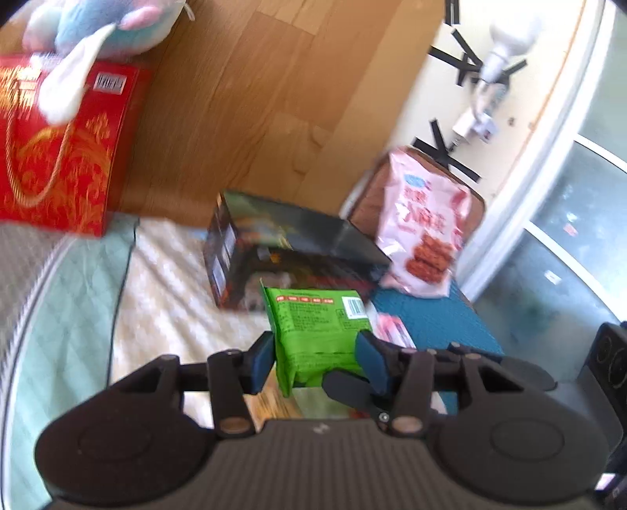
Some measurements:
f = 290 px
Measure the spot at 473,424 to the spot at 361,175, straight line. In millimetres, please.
466 millimetres
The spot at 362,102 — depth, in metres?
0.380 metres
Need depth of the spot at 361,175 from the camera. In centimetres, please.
47.6 centimetres
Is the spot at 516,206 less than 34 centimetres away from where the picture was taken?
no
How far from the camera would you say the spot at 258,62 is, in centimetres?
30.6 centimetres
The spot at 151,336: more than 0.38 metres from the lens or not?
no
